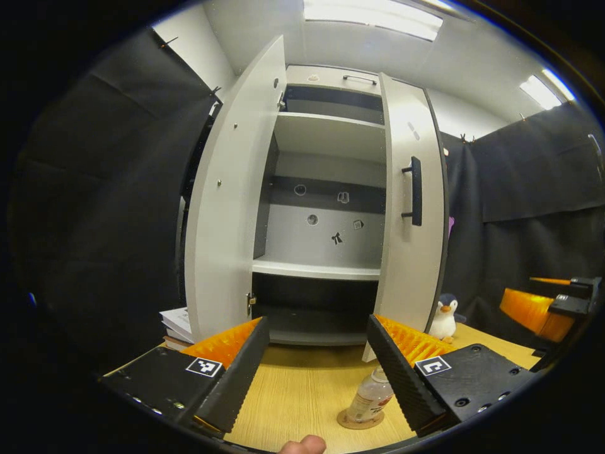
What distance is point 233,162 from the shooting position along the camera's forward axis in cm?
25.0

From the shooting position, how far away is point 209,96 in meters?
0.964

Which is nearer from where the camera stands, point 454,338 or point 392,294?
point 392,294

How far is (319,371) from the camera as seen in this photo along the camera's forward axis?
415mm

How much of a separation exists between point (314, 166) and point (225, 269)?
0.565 meters

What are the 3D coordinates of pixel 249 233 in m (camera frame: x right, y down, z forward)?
(-0.103, 0.014, 0.383)

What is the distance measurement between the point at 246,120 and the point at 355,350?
0.743m

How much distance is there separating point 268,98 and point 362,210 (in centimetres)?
52.4

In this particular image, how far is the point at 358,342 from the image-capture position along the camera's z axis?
413 millimetres

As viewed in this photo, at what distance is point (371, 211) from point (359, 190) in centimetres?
9.7

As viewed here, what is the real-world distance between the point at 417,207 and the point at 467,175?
1012mm

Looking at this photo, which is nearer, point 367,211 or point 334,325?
point 334,325

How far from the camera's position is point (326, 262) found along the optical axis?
0.700 meters

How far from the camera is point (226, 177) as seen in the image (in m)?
0.235

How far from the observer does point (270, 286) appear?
679mm

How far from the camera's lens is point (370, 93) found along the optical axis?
1.547ft

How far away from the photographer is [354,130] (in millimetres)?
505

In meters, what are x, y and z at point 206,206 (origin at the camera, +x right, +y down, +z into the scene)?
(-0.100, -0.024, 0.191)

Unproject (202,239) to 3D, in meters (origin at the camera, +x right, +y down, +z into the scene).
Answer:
(-0.103, 0.015, 0.188)

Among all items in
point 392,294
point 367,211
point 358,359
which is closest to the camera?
point 392,294

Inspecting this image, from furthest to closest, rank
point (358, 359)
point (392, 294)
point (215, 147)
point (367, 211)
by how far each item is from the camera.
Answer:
point (367, 211) > point (358, 359) > point (392, 294) > point (215, 147)

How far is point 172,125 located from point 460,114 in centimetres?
195.6

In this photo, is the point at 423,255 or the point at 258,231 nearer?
the point at 423,255
